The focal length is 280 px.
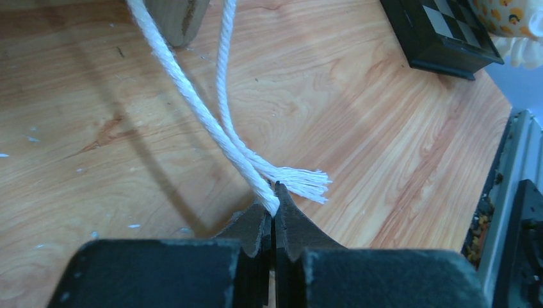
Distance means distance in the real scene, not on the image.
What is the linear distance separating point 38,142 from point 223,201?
0.267ft

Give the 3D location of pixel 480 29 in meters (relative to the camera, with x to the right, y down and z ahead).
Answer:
(0.272, -0.169, 0.365)

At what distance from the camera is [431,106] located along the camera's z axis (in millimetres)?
294

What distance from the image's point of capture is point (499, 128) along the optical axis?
36.9 centimetres

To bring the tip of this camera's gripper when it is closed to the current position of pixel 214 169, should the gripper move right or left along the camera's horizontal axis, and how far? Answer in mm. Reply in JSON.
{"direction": "left", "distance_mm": 31}

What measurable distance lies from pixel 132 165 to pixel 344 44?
211mm

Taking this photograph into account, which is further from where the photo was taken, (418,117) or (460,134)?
(460,134)

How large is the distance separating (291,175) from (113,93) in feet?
0.331

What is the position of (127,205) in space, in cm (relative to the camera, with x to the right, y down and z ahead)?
(-6.4, 2.1, 11.8)

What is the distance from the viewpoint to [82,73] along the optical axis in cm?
13.0

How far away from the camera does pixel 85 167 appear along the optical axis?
0.381ft

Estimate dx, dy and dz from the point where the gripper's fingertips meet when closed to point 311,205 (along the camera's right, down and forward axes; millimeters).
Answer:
(22, 12, 18)

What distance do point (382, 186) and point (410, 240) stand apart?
0.043m

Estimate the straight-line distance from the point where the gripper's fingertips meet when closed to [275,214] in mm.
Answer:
49

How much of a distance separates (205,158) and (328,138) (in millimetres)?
90

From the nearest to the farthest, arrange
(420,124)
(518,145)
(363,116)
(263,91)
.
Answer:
(263,91)
(363,116)
(420,124)
(518,145)

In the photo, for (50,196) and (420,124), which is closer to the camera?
(50,196)

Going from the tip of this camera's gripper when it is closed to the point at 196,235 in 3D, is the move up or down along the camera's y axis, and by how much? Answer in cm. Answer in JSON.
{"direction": "down", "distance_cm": 1.9}

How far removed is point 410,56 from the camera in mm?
304

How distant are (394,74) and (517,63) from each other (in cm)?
20.2

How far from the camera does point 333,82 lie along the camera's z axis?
0.735ft

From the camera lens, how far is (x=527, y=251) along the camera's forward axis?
259 mm

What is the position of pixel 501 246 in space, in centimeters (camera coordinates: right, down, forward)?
(21.6, 8.6, 26.2)

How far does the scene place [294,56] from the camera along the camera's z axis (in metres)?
0.212

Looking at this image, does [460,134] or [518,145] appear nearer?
[460,134]

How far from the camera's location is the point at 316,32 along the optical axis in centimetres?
23.9

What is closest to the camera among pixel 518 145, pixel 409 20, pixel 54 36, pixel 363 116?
pixel 54 36
